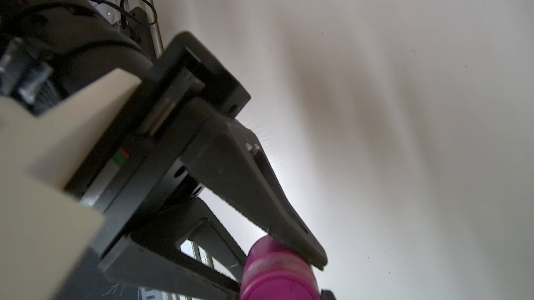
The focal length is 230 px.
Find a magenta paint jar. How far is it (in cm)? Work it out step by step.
Pixel: (278, 297)
Edge pixels: (240, 291), (319, 296)
Apparent size = √((319 − 240)² + (296 − 291)²) = 79 px
Actual size ≈ 2.9 cm
Depth = focal length × actual size / apparent size = 230 × 2.9 / 79 = 8.4 cm
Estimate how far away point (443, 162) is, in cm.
22.1
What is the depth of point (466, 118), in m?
0.215
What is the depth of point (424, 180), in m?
0.226
